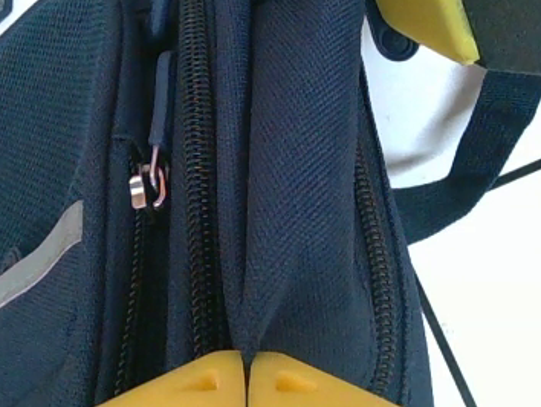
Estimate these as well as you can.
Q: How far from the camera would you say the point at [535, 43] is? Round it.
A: ~14 centimetres
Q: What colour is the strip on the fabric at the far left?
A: Light grey
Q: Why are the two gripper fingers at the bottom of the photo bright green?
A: The gripper fingers at the bottom are yellow, not green.
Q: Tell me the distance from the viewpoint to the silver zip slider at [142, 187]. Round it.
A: ~14 centimetres
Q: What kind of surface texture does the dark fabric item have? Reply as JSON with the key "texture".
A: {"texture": "woven"}
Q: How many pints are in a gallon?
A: Eight pints
